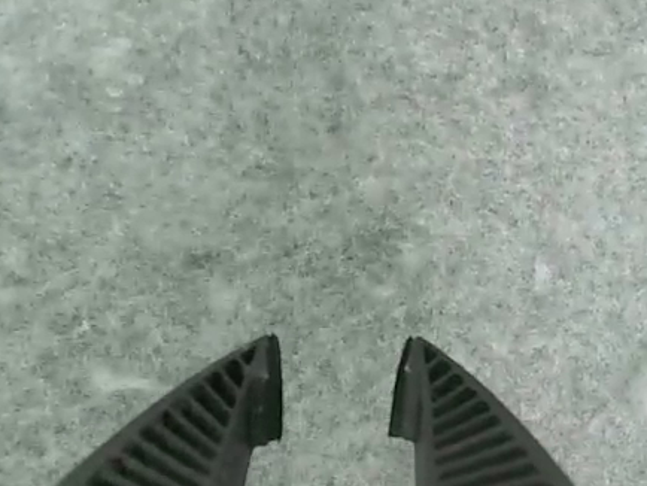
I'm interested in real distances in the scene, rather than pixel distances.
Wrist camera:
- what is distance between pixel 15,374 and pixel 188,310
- Approximately 0.04 metres
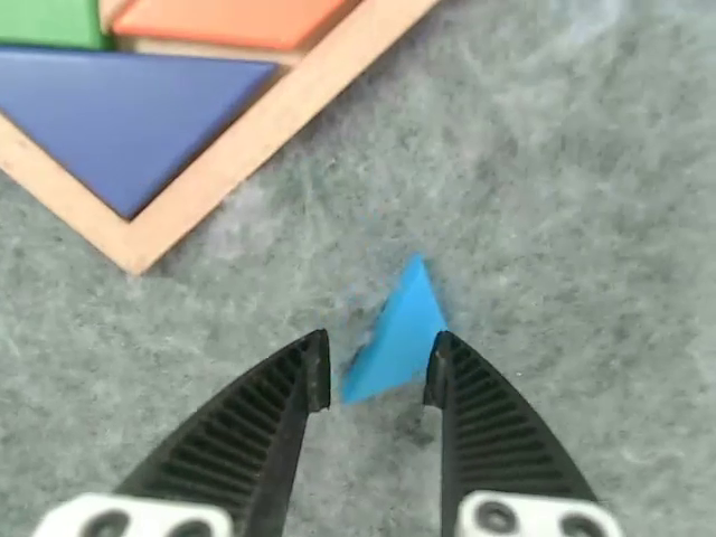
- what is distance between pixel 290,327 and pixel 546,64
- Approximately 0.09 metres
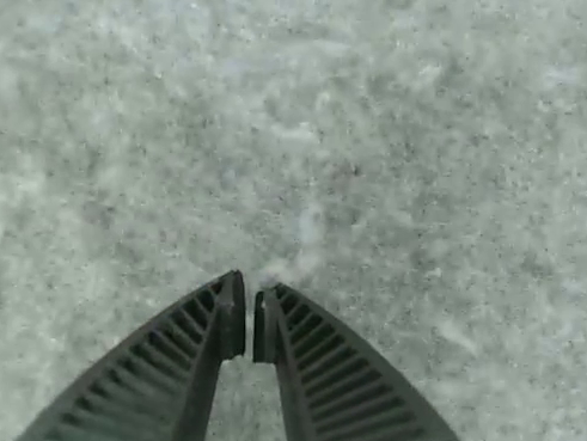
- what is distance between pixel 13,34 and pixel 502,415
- Approximately 0.17 metres
